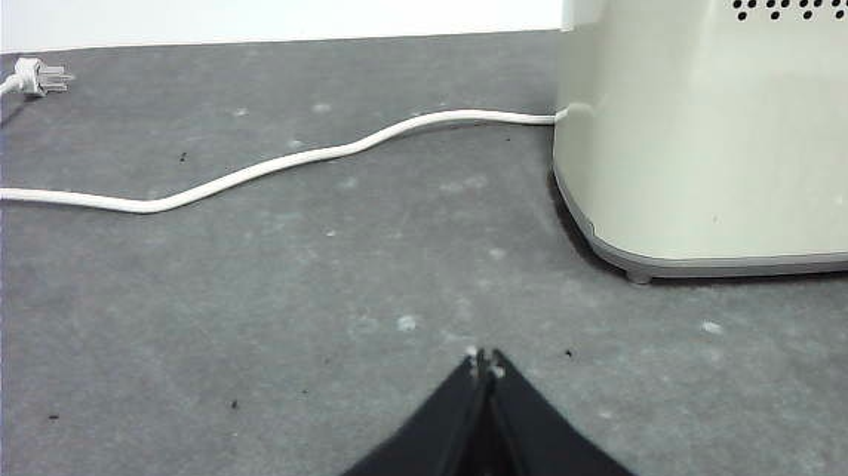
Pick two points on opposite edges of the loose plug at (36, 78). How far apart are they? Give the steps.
Real size ≈ 3.4 cm
Edges: (35, 57), (37, 97)
Size in the image = √((37 - 35)² + (97 - 57)²) = 40 px
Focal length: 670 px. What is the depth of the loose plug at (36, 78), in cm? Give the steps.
Depth = focal length · real size / size in the image = 670 · 3.4 / 40 = 57.0 cm
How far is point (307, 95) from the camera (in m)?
0.565
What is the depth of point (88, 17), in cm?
65.5
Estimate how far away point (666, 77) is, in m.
0.285
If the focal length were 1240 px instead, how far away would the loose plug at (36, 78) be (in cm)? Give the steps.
Depth = focal length · real size / size in the image = 1240 · 3.4 / 40 = 105.4 cm
